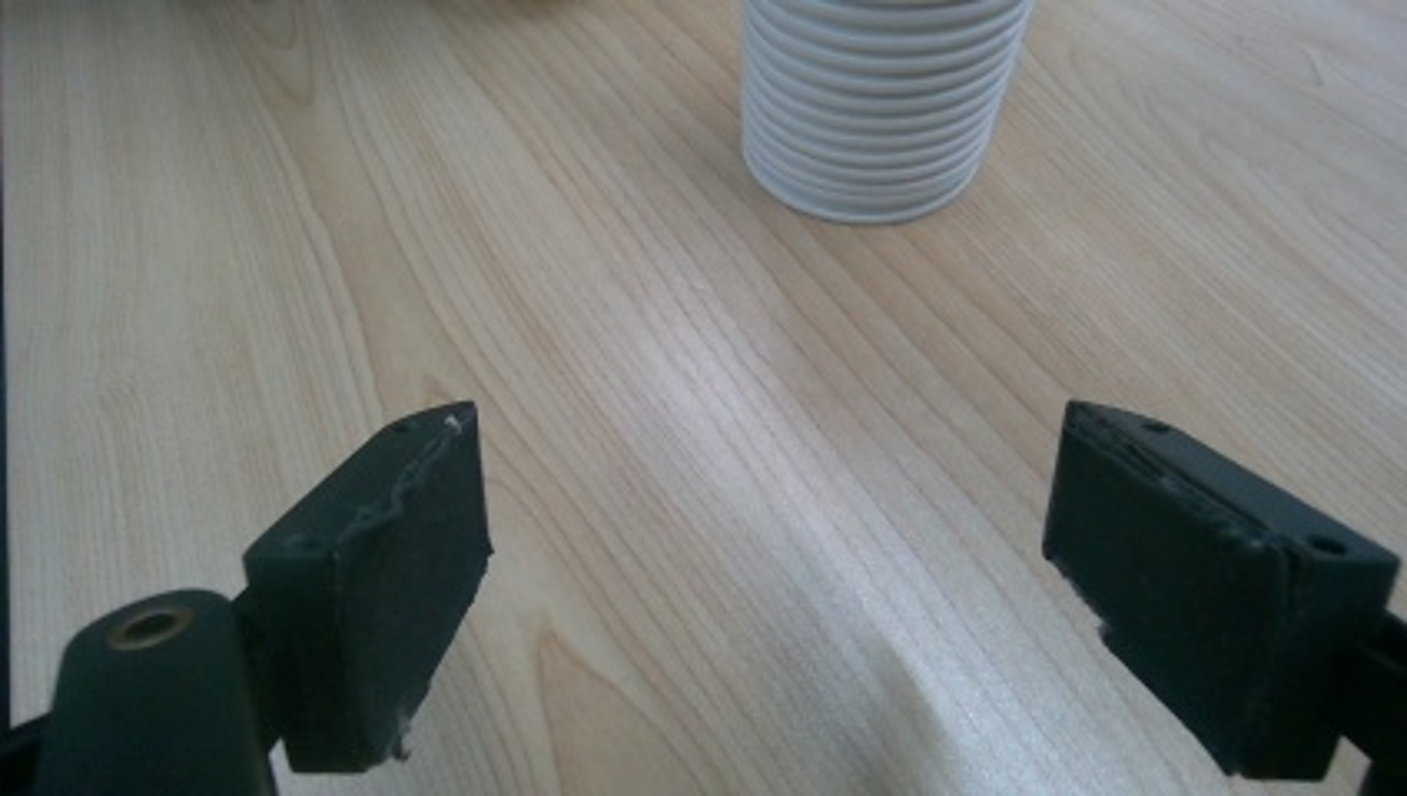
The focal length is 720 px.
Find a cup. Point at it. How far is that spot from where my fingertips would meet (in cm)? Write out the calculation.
Where the fingertips would meet: at (759, 439), depth ~ 11.2 cm
Cup: at (877, 77), depth ~ 16.7 cm
Ahead = object depth - fingertip depth = 16.7 - 11.2 = 5.5 cm
Right of the fingertips ~ 3.2 cm
Down from the fingertips ~ -8.1 cm
Distance = sqrt(ahead**2 + right**2 + down**2) = sqrt(5.5**2 + 3.2**2 + (-8.1)**2) = 10.3 cm
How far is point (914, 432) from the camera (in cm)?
16.9
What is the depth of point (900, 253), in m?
0.199
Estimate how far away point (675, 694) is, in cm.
14.1
